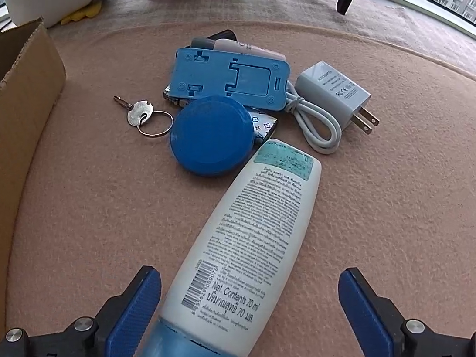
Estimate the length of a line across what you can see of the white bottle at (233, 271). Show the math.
Physical size ≈ 4.5 cm
Edge pixels: (190, 249), (279, 295)
Apparent size = √((279 − 190)² + (295 − 249)²) = 100 px
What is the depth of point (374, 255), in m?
0.146
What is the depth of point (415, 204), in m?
0.162
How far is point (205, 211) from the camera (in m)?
0.147
